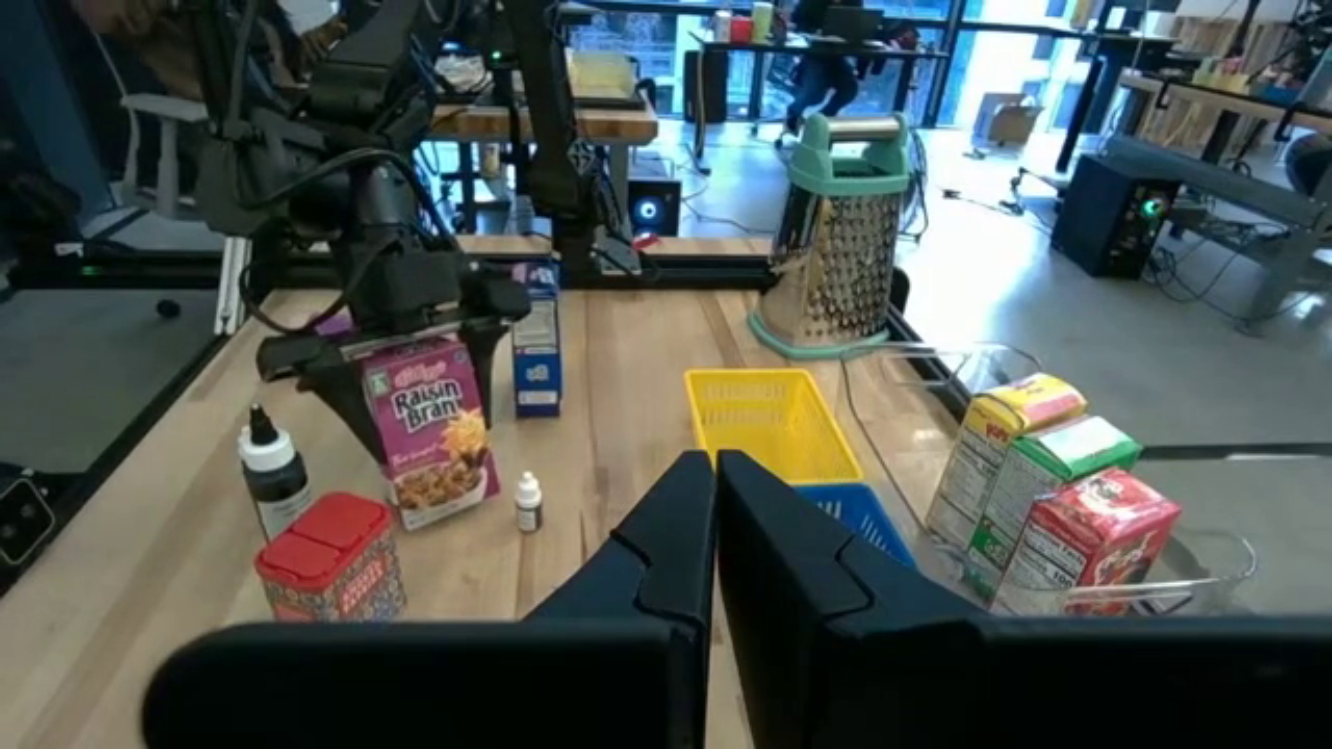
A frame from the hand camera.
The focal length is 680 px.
Which vertical edge of the frame is the closest one to the pink Raisin Bran carton located at (419, 375), right or left?
(A) right
(B) left
B

Does moving the box located at (1093, 539) to the image centre require decreasing its x-coordinate?
(A) no
(B) yes
B

Facing the same way as the lens, would the box located at (1093, 539) be off to your left or right?
(A) left
(B) right
B

